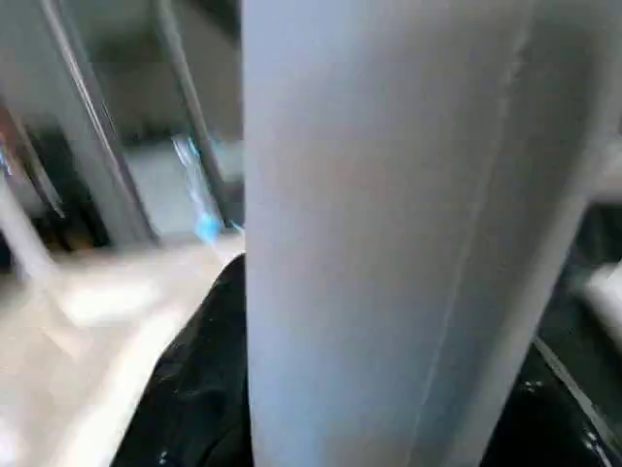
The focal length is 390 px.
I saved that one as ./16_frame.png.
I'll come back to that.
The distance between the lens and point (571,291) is 0.373 m.
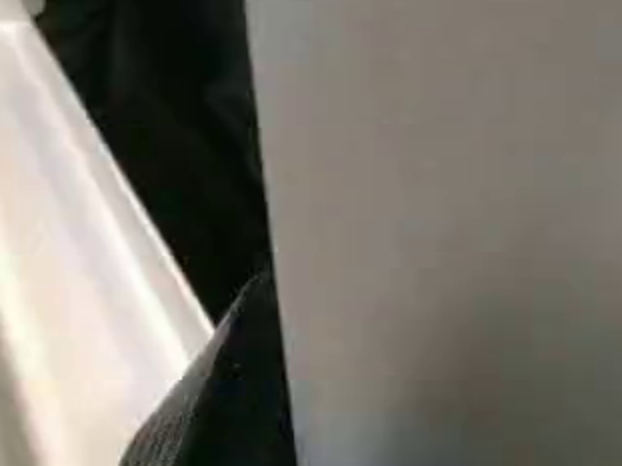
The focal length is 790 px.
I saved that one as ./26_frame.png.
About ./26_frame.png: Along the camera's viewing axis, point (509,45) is 0.045 m out.
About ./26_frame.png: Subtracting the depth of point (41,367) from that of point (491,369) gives -0.162 m.
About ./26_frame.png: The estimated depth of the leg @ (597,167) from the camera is 0.047 m.
